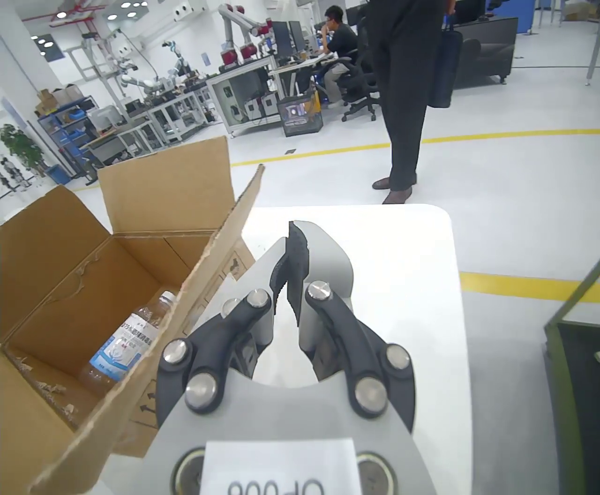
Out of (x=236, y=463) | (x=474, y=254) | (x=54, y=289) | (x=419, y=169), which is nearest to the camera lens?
(x=236, y=463)

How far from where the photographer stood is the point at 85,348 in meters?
0.374

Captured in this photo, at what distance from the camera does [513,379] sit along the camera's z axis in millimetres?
635

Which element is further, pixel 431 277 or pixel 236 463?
pixel 431 277

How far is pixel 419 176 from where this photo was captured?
151.3cm

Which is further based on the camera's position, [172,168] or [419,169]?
[419,169]

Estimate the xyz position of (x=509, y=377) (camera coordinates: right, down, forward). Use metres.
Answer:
(0.699, 0.442, 0.644)

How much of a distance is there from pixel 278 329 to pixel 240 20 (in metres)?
3.873

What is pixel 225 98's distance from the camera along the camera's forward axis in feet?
10.564

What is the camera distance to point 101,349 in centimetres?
33.9

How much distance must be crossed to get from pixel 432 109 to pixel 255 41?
107.89 inches

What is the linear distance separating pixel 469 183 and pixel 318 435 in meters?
1.714

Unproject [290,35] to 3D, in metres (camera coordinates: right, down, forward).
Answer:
(0.000, -2.373, 2.500)

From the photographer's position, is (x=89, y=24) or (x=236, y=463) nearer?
(x=236, y=463)

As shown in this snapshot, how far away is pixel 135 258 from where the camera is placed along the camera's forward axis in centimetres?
45.6

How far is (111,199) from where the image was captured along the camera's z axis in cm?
40.0

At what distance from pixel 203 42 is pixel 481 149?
21.618 feet

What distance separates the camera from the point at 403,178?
129.6 cm

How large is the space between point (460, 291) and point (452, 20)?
10.974ft

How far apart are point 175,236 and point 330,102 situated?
11.558 feet

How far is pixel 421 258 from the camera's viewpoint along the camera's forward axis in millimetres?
365

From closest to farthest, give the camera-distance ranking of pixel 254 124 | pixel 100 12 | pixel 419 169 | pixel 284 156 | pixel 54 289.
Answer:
pixel 54 289 < pixel 419 169 < pixel 284 156 < pixel 254 124 < pixel 100 12

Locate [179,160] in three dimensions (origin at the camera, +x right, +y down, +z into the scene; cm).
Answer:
(-15.3, -10.8, 30.5)
